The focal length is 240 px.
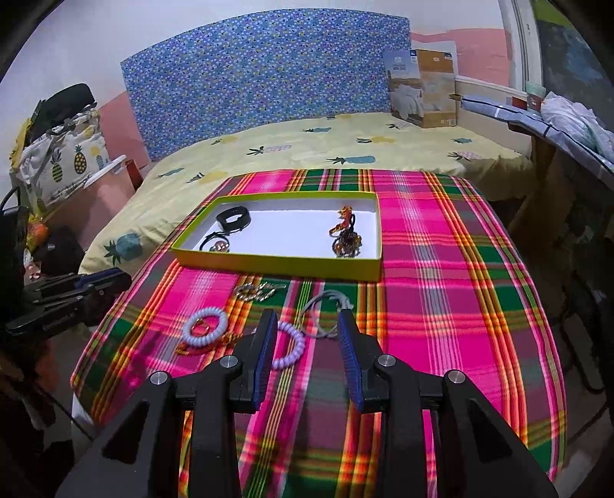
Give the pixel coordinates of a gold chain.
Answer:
[255,293]

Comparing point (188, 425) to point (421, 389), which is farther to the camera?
point (188, 425)

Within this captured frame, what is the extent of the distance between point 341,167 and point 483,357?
25.78 inches

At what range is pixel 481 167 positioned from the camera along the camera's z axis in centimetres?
66.8

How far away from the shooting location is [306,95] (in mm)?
1260

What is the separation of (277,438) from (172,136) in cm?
166.7

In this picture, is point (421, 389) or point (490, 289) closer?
point (421, 389)

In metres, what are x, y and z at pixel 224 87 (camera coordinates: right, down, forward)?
(-0.500, -1.048, 1.116)

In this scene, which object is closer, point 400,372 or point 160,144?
point 400,372

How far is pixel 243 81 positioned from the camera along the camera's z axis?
1.118 meters

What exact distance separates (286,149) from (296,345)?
3.011 ft

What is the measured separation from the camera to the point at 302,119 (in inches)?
52.95

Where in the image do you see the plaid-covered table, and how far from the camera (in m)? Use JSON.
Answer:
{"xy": [460, 268], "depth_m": 0.246}

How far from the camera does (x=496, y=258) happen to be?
24.5cm

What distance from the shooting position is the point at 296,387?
0.178m

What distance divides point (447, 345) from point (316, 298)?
0.143 meters

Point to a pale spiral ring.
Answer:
[205, 329]

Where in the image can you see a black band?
(233,219)

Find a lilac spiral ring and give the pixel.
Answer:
[291,344]

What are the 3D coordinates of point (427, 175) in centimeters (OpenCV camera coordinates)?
(26.2, -17.6, 43.7)

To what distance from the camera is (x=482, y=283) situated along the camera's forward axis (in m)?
0.225

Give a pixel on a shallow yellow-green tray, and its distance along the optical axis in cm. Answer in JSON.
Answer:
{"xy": [276, 266], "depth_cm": 26.6}

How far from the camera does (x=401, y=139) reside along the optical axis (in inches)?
36.74
